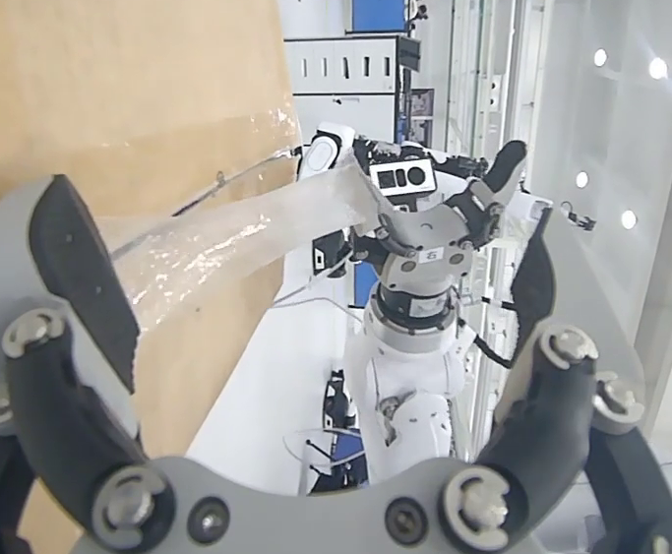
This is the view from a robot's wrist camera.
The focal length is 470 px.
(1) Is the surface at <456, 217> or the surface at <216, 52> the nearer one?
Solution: The surface at <216, 52>.
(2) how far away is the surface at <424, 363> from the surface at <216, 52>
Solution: Roughly 30.3 centimetres.
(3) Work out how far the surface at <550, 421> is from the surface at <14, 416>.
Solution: Roughly 8.3 centimetres.
